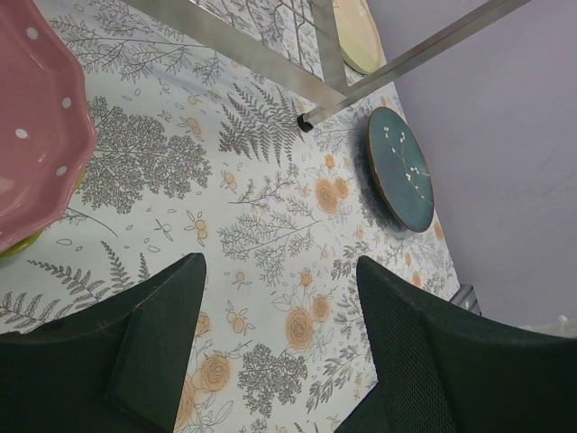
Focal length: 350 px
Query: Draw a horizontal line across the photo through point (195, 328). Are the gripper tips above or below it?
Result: The gripper tips appear above point (195, 328) in the photo.
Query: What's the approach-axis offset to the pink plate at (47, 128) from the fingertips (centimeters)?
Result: Looks like 9 cm.
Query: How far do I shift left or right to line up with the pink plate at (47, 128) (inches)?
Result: Roughly 5 in left.
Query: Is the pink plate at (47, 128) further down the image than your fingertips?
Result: No.
